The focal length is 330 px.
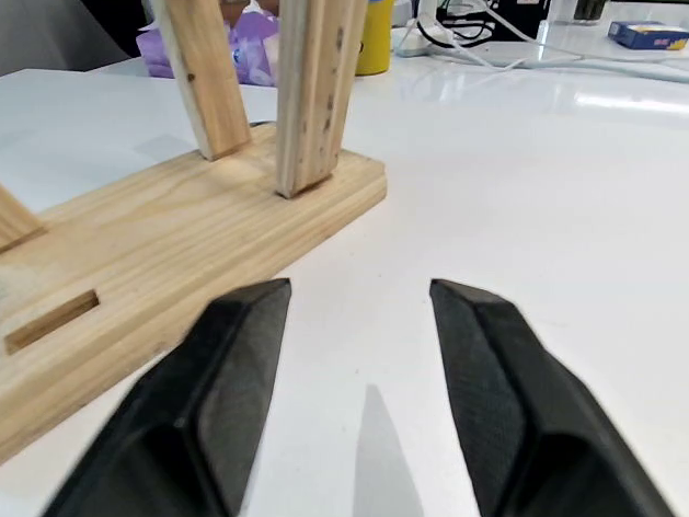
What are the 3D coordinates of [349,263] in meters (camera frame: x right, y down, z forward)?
(0.003, 0.003, 0.191)

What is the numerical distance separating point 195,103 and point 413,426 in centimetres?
23.4

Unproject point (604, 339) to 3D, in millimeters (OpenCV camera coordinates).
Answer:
(112, 35, 140)

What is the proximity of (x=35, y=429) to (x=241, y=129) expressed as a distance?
21.5cm

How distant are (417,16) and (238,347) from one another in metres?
0.674

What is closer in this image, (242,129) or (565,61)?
(242,129)

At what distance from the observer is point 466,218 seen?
0.698 ft

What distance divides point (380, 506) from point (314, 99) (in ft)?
0.592

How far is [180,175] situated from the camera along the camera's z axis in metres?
0.238

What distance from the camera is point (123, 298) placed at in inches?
5.81

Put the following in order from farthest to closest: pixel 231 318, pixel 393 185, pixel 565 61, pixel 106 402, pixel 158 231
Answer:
1. pixel 565 61
2. pixel 393 185
3. pixel 158 231
4. pixel 106 402
5. pixel 231 318

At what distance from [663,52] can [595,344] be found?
583 millimetres

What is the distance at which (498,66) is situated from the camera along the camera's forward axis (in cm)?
46.7

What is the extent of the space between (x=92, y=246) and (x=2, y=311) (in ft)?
0.157

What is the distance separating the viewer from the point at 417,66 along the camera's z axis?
50.4 cm

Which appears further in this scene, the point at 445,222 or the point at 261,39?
the point at 261,39

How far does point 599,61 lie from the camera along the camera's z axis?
442 millimetres

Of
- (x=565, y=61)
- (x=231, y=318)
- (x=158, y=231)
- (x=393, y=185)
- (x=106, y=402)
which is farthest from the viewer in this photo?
(x=565, y=61)

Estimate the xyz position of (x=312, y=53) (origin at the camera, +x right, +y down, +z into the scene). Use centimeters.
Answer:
(-1.5, -9.5, 16.0)

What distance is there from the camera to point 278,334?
9.1cm

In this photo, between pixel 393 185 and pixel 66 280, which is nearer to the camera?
pixel 66 280

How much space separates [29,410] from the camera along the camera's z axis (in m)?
0.123

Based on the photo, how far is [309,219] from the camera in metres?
0.196
